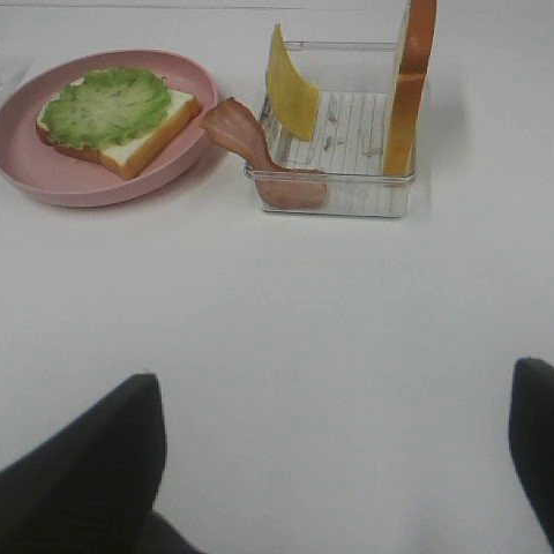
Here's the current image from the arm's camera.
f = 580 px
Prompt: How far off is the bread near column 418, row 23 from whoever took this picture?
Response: 40.1 cm

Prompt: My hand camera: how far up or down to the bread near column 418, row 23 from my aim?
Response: 7.9 cm up

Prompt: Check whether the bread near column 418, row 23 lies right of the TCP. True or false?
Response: true

